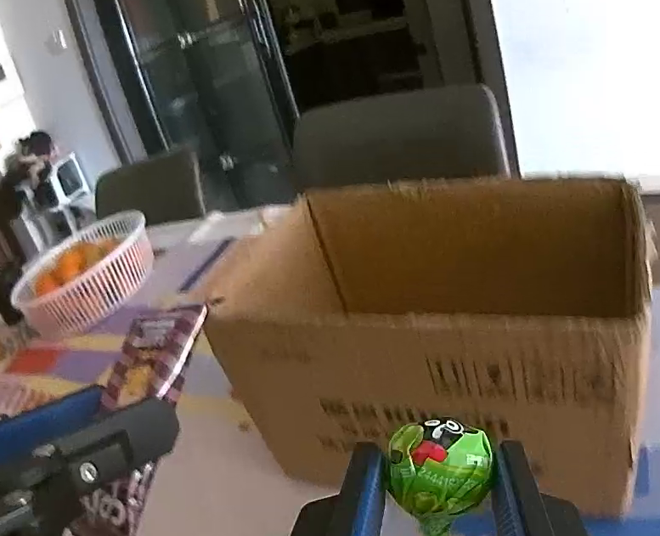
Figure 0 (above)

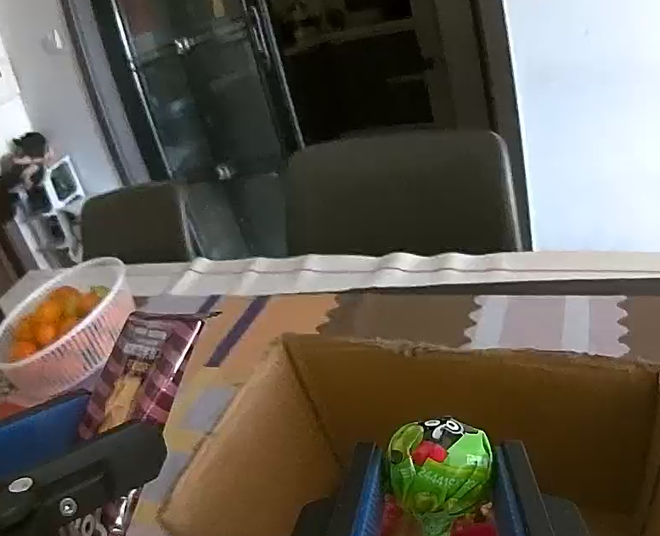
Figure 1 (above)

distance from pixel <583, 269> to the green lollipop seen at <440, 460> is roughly 0.508 meters
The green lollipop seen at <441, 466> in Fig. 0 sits 0.101 meters from the camera.
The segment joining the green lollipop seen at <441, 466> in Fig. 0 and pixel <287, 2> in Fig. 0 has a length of 4.097 meters.
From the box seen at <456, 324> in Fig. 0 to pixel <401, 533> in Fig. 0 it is 0.163 meters.
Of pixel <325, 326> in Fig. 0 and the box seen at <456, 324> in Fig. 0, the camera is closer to the box seen at <456, 324> in Fig. 0.
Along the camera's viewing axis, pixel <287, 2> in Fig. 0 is 3.627 meters out.
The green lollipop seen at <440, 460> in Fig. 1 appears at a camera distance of 0.102 meters.
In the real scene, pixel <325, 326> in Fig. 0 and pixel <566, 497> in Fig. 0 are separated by 0.158 meters, point to point.
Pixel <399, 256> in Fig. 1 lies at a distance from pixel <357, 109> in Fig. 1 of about 3.000 meters.
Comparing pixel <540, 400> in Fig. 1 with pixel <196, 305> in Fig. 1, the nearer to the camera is pixel <540, 400> in Fig. 1.
